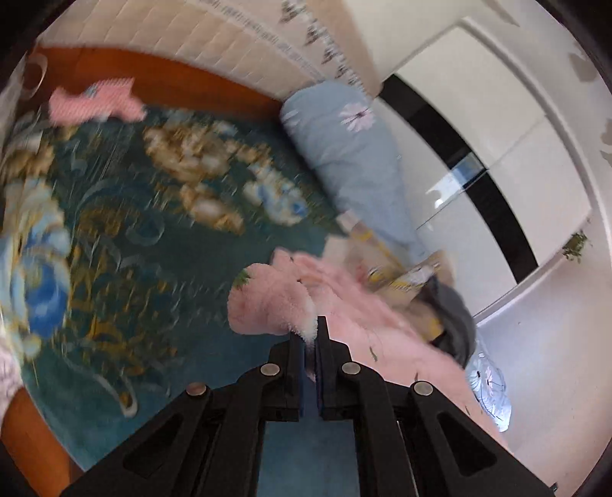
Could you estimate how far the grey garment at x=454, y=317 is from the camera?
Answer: approx. 41.1 centimeters
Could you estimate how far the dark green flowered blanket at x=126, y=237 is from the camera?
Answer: approx. 22.2 centimeters
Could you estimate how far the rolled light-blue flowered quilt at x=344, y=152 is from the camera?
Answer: approx. 71.9 centimeters
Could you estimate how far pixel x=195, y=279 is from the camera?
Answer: approx. 26.8 centimeters
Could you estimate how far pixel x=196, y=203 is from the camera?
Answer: approx. 34.8 centimeters
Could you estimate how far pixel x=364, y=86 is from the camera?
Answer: approx. 106.4 centimeters
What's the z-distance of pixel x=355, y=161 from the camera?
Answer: approx. 72.0 centimeters
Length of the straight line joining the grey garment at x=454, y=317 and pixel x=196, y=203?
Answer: approx. 54.0 centimeters
